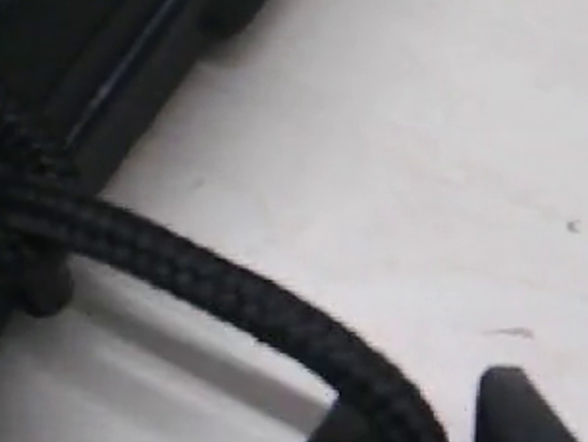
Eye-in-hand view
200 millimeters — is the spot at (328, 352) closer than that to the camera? yes
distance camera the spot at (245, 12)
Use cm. 17.8 centimeters
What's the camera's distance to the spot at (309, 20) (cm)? 18.9 centimeters
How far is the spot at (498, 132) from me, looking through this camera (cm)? 17.6 centimeters
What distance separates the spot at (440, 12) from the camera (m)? 0.186 meters
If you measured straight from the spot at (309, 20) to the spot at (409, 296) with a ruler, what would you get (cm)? 6.0 centimeters
